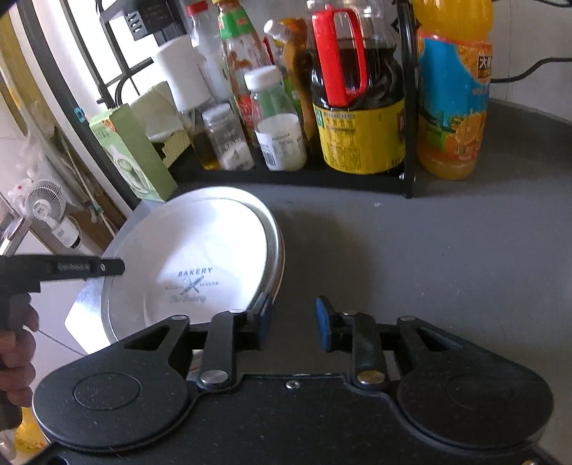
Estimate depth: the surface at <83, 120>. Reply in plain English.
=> Approximately 76.5 centimetres.
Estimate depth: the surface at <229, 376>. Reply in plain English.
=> Approximately 5.5 centimetres.
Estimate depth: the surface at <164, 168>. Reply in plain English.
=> Approximately 37.6 centimetres.
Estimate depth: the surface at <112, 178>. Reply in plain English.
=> Approximately 95.4 centimetres.
